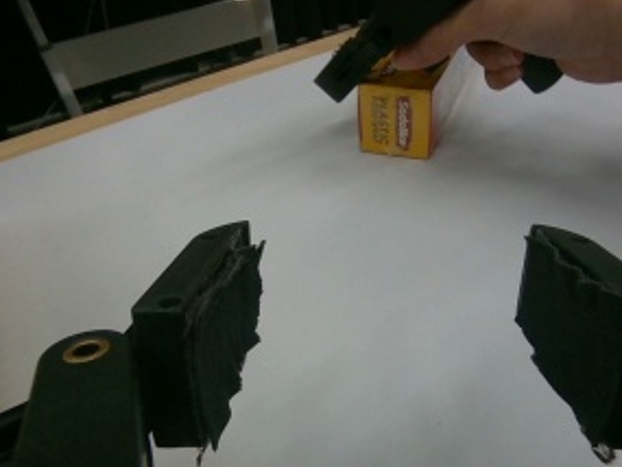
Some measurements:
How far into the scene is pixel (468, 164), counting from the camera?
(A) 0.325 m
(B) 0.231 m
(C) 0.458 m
(A)
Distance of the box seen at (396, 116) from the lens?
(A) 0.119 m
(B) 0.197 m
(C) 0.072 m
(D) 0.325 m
(D)
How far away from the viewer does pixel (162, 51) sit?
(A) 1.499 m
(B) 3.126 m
(A)
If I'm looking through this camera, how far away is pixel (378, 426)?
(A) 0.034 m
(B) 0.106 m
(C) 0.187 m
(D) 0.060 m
(C)
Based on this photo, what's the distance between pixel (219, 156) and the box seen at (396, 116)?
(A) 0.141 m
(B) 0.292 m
(A)
